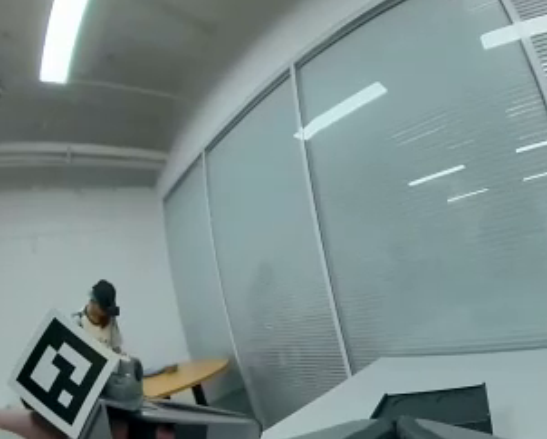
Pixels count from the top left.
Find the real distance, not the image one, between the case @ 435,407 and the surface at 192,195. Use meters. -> 2.55m
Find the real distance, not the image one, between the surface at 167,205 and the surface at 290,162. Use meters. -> 2.00m
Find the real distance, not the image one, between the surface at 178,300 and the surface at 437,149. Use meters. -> 2.81m
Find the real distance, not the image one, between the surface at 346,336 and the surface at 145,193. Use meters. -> 2.90m
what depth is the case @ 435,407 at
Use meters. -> 0.40m
